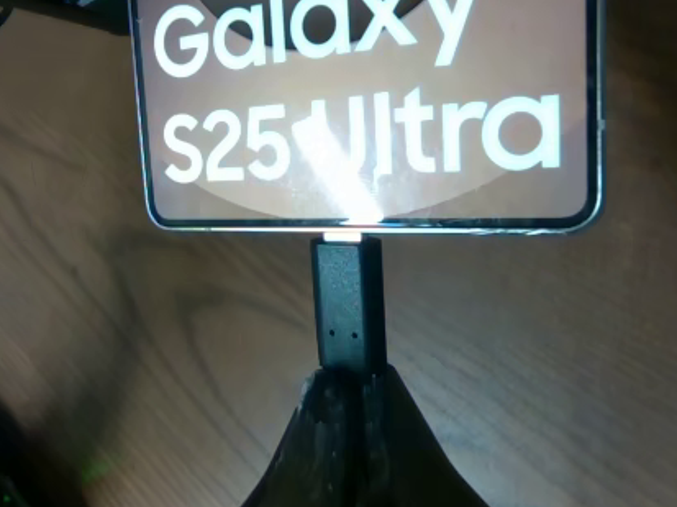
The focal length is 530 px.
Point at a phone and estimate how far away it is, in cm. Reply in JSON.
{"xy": [368, 58], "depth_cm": 7.9}
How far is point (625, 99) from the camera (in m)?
0.272
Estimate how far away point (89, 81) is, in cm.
46.9
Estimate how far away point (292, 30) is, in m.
0.082
